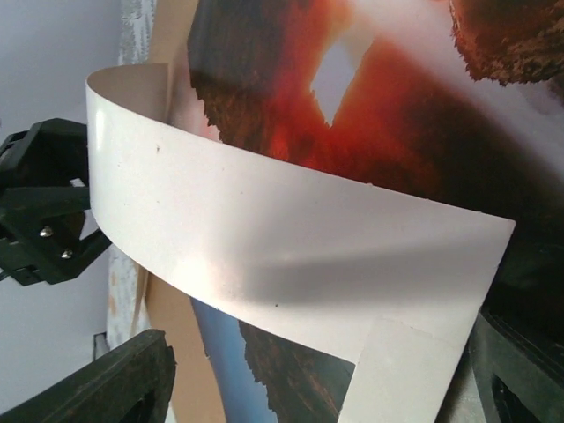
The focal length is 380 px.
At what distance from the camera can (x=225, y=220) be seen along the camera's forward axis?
0.350ft

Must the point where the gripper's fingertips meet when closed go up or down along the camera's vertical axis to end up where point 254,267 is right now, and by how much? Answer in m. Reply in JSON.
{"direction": "up", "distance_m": 0.019}

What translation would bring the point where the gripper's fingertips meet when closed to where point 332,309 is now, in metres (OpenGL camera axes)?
(0.003, 0.009, -0.004)

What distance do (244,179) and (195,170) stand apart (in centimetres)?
1.6

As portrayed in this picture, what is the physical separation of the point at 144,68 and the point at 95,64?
0.26 meters

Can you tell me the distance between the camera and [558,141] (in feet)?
0.25

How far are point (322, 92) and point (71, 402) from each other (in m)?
0.12

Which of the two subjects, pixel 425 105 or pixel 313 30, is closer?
pixel 425 105

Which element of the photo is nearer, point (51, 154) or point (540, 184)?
point (540, 184)

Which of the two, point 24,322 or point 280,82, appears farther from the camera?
point 24,322

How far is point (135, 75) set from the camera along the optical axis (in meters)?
0.25

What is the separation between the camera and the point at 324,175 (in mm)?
93

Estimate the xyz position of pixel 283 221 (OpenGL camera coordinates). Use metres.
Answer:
(0.001, -0.003, -0.099)

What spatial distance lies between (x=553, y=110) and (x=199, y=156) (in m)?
0.09

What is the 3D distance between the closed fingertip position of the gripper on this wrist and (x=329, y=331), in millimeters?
7

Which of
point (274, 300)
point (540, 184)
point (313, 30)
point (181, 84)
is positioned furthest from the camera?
point (181, 84)

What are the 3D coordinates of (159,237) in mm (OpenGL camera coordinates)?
(-38, -8, -122)

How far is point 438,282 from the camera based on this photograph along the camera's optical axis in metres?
0.09

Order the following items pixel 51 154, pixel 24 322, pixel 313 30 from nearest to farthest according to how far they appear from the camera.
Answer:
pixel 313 30 → pixel 51 154 → pixel 24 322

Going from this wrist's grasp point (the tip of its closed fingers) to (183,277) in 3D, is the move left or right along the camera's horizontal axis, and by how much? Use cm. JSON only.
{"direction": "left", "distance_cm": 4.1}

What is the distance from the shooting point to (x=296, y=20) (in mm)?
155

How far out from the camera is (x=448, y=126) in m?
0.10

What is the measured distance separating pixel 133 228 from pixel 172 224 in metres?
0.02

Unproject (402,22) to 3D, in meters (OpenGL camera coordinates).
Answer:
(0.036, 0.057, -0.111)

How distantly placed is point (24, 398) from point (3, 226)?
0.51 metres

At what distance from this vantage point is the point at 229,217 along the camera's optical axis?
0.11 meters

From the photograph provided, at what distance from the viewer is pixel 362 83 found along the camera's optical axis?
12.5cm
